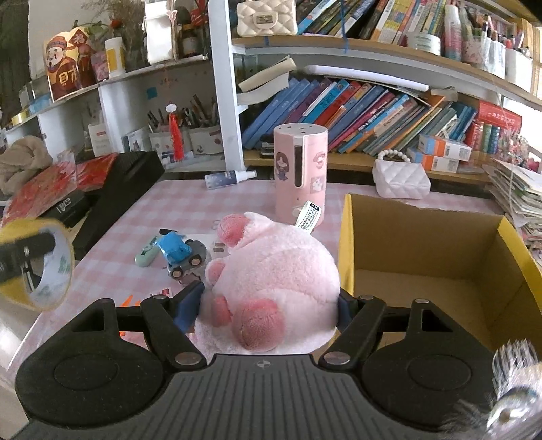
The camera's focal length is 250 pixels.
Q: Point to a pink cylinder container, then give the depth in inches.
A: (299, 172), 14 inches
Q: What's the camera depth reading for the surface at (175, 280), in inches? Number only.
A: 14
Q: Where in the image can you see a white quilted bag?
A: (401, 179)
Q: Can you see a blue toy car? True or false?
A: true
